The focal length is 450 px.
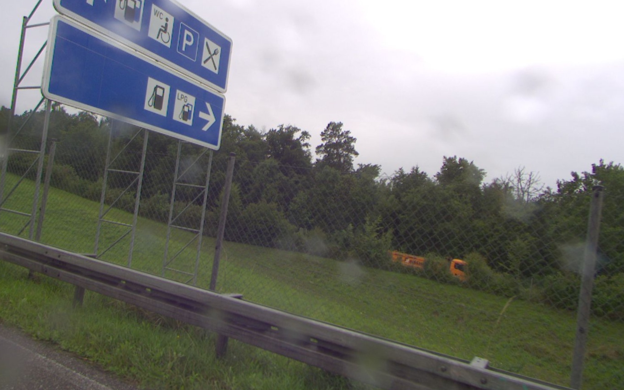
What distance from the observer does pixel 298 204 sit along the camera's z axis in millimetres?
67478

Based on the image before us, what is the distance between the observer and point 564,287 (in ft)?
117

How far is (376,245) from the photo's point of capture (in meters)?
42.9

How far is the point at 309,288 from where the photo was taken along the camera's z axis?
124ft

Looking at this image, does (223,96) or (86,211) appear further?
(86,211)

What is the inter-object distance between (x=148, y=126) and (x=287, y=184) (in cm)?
6417

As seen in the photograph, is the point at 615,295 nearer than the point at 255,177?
Yes

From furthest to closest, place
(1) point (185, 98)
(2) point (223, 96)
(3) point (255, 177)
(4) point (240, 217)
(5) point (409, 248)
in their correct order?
(3) point (255, 177), (5) point (409, 248), (4) point (240, 217), (2) point (223, 96), (1) point (185, 98)

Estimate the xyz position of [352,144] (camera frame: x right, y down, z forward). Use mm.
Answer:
(6631, -8223, 78240)

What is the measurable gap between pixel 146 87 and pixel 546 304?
36700mm

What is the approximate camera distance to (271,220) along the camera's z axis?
155ft

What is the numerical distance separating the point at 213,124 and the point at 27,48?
4343 mm

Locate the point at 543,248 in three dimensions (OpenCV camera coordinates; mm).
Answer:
(29892, 6734, 61977)

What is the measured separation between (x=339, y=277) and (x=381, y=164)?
42854 mm

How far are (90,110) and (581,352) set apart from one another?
112 ft

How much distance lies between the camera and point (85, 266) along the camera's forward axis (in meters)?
35.5

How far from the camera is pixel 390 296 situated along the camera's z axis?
3820cm

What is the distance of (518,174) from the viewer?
221 feet

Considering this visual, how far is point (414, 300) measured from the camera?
37595mm

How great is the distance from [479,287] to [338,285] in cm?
1155

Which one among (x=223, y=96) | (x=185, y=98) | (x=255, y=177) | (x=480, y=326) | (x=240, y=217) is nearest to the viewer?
(x=185, y=98)

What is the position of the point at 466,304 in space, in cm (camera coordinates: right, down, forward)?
(1195, 827, 3660)
